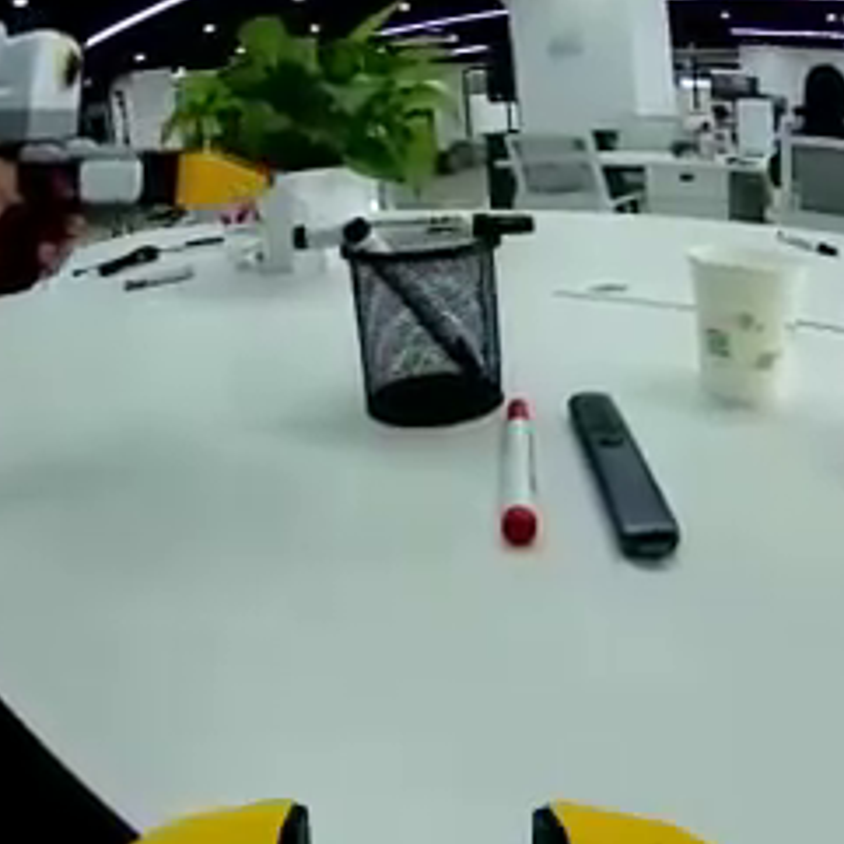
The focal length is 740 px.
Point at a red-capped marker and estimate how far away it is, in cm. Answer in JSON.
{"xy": [523, 523], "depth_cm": 28.2}
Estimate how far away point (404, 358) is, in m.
0.391
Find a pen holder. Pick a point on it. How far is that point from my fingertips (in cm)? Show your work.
Where the fingertips would meet: pixel (458, 779), depth ≈ 12.8 cm
Pen holder: pixel (429, 330), depth ≈ 38.2 cm
Forward = object depth - fingertip depth = 38.2 - 12.8 = 25.4 cm
Right of the fingertips ≈ 0.5 cm
Down from the fingertips ≈ -13.2 cm
Straight-line distance = √(forward² + right² + down²) = √(25.4² + 0.5² + (-13.2)²) = 28.6 cm
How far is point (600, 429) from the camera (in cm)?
34.8
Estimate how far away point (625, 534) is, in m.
0.267
